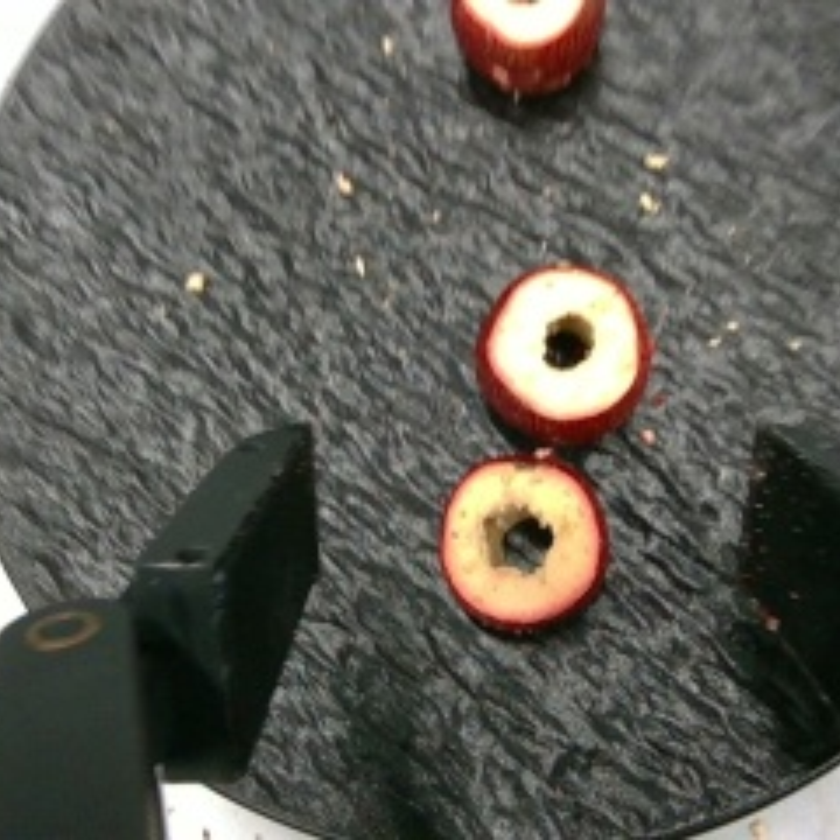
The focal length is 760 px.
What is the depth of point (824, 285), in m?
0.140
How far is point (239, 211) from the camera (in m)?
0.159
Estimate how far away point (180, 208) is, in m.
0.159
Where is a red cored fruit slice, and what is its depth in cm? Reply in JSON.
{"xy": [565, 341], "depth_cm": 13.6}
